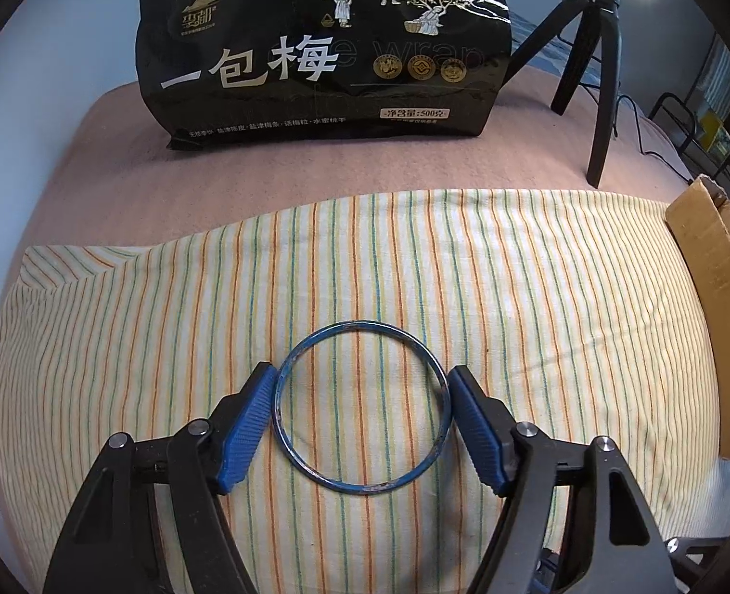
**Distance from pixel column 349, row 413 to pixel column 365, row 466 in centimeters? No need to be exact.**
2cm

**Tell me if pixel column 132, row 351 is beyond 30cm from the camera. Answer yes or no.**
No

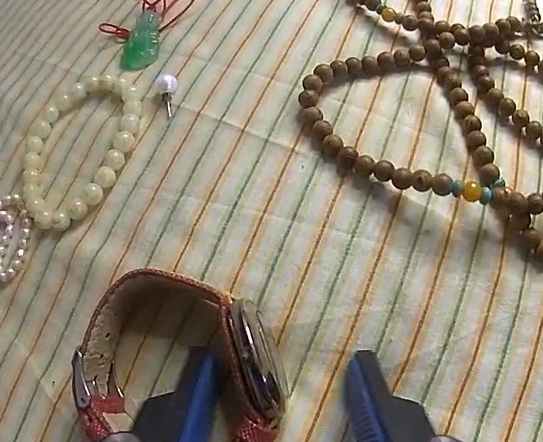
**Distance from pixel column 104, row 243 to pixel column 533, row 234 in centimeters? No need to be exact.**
14cm

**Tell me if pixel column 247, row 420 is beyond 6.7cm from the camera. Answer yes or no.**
Yes

